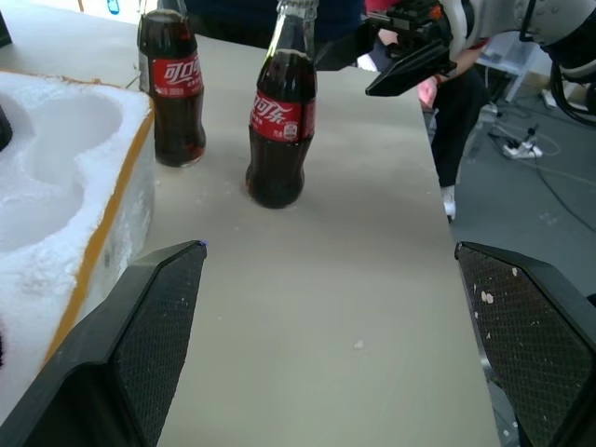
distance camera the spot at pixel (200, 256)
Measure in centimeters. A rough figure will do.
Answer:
approx. 10 centimeters
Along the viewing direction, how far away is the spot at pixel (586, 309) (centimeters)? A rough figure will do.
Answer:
approx. 6 centimeters
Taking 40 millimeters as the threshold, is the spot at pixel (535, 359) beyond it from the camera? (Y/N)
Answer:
Y
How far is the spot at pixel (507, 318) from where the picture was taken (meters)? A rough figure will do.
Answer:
approx. 0.08 meters
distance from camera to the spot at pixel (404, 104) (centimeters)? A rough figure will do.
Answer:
approx. 56 centimeters
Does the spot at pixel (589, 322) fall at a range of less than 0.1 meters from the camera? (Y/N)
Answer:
Y
